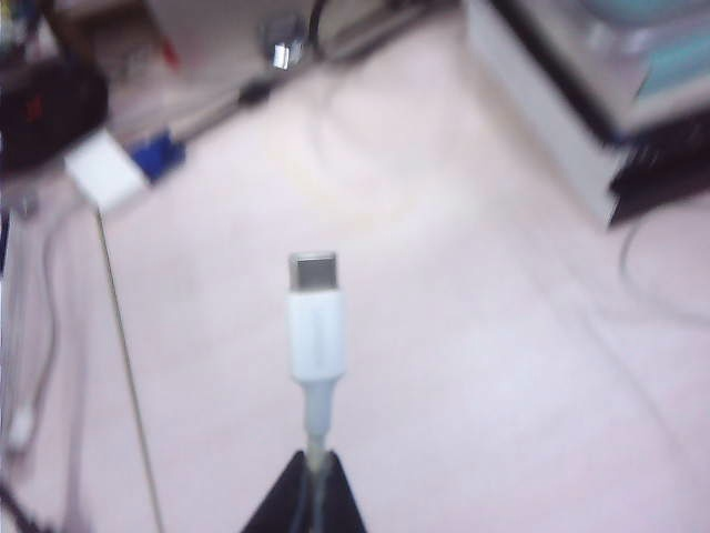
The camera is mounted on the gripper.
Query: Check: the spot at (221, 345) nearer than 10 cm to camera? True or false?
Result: false
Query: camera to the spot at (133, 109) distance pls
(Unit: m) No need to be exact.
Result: Its depth is about 0.42 m.
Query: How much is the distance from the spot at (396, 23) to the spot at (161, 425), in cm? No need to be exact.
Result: 36 cm
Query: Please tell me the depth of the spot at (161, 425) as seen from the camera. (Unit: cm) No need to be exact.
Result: 30 cm or so.
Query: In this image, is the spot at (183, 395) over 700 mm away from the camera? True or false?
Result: false
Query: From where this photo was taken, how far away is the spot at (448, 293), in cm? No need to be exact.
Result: It's roughly 32 cm from the lens.
